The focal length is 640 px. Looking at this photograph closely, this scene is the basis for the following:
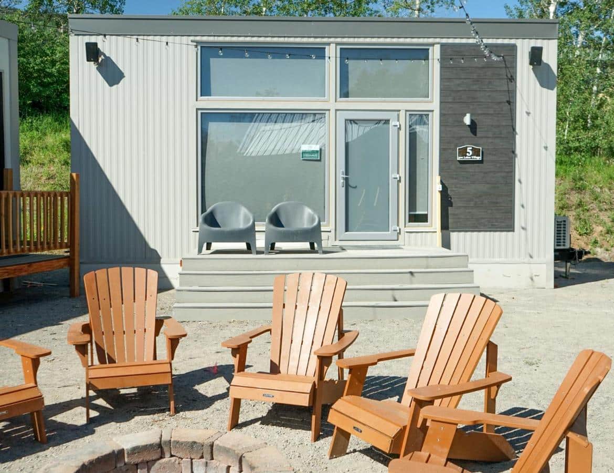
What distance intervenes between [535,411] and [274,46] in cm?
636

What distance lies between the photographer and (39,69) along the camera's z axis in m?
19.4

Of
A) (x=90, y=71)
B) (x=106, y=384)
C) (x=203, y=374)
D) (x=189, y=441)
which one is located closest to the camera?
(x=189, y=441)

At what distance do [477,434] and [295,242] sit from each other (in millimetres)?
4950

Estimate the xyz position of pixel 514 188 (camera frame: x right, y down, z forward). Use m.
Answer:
(2.88, -0.67, 8.90)

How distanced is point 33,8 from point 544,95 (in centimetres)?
2263

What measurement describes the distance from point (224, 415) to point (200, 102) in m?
5.73

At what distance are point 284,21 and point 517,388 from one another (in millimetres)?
6057

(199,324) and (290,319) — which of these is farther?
(199,324)

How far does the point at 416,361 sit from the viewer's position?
3.49 meters

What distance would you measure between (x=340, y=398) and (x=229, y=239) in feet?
14.1

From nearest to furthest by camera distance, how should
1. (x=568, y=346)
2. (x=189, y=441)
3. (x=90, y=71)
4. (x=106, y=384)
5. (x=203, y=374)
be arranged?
(x=189, y=441) < (x=106, y=384) < (x=203, y=374) < (x=568, y=346) < (x=90, y=71)

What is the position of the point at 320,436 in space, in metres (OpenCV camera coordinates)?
(0.08, 1.09, 3.48)

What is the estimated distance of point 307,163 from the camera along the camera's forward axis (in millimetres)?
8875

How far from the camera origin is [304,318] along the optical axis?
410cm

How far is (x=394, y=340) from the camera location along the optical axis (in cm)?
582

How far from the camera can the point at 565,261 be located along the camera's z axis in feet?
31.9

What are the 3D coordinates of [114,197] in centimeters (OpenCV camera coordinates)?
(-259, -52, 861)

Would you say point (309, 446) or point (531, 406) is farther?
point (531, 406)

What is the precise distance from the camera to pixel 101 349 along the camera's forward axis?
4.11m

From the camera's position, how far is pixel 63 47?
69.7 feet

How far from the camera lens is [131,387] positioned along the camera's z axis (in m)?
3.76
